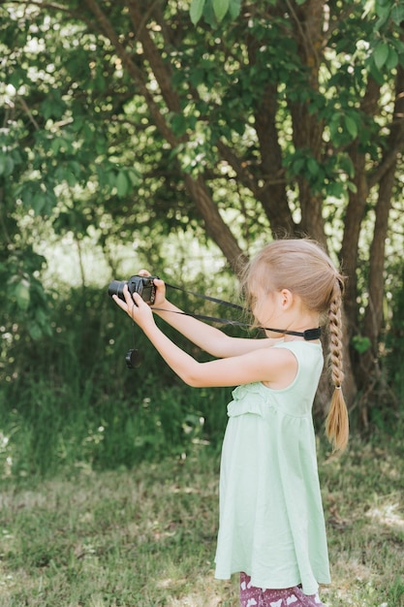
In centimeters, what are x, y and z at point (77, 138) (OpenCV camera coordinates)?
(-64, -85, 398)

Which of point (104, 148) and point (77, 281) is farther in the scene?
point (77, 281)

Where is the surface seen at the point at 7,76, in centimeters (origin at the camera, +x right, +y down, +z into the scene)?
(-99, -116, 396)

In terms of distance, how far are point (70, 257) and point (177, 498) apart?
2671 mm

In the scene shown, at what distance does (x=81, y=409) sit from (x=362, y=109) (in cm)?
256

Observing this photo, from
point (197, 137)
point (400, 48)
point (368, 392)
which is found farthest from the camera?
point (368, 392)

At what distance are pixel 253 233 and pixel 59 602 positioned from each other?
128 inches

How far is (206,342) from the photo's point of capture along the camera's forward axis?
2.47 m

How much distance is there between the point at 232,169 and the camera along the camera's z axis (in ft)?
17.1

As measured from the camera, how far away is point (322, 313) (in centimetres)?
221

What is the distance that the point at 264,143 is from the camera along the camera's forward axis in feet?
16.6

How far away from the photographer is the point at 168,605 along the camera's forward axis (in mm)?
2895

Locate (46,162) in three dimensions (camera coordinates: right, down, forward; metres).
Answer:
(-0.74, -0.67, 3.69)

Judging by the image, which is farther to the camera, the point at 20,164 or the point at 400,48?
the point at 20,164

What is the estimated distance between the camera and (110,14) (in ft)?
15.8

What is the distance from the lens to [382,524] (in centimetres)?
365

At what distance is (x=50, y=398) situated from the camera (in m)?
5.03

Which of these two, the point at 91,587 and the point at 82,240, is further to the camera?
the point at 82,240

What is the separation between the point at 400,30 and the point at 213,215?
5.89 ft

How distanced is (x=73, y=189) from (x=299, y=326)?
3523mm

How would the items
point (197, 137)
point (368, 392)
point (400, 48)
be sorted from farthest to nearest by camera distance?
point (368, 392), point (197, 137), point (400, 48)

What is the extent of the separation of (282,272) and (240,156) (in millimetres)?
3190

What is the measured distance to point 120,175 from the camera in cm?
357
